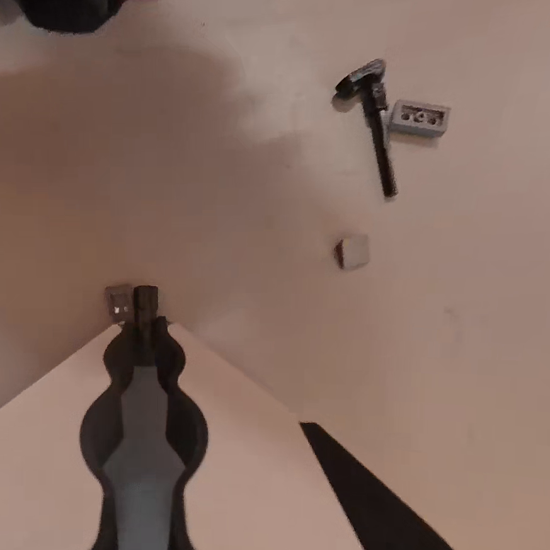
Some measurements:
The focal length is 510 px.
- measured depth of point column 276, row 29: 193 millimeters
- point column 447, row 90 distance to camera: 195 millimeters
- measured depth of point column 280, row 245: 172 millimeters
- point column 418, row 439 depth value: 160 millimeters
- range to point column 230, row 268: 167 millimeters
